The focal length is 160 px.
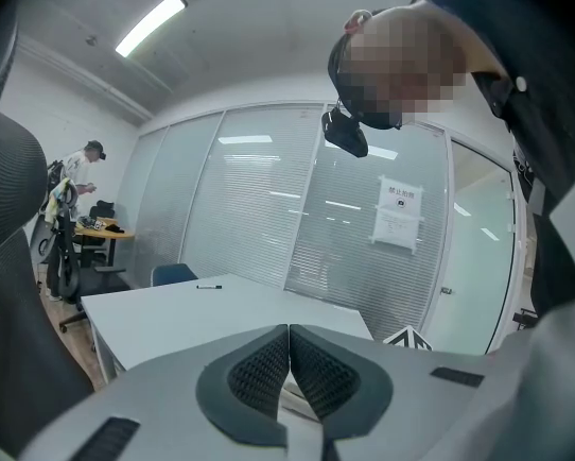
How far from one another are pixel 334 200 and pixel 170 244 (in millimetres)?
1673

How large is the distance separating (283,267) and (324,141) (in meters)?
1.03

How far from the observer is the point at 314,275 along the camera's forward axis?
3.547 feet

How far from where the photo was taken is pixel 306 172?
3.929ft

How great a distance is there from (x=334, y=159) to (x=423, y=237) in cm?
85.7

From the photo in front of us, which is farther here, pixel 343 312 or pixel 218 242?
pixel 218 242

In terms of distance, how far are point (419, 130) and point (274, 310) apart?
173.3 cm

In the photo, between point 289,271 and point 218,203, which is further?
point 218,203

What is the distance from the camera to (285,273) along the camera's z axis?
1136 millimetres

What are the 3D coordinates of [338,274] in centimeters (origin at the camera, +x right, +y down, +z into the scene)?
(35.4, 29.9, 103.9)

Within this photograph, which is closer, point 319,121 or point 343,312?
point 343,312

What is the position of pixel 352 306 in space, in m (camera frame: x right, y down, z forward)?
(0.453, 0.518, 0.982)

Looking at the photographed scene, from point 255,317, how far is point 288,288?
0.52 meters

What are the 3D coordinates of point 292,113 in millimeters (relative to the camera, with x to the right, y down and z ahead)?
(41, -1078, 1316)

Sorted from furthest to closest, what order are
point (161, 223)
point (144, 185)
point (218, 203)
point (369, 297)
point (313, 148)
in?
point (144, 185)
point (161, 223)
point (218, 203)
point (313, 148)
point (369, 297)

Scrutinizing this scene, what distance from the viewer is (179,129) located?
176.1 centimetres

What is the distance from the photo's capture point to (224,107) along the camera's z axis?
155.4 cm

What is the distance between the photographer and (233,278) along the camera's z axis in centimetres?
109.9

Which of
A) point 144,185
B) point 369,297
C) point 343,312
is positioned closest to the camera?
point 343,312

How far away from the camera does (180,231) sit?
1468 mm

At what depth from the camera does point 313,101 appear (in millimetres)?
1263

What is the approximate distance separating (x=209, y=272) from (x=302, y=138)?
139.7cm

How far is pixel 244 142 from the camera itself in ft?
4.59
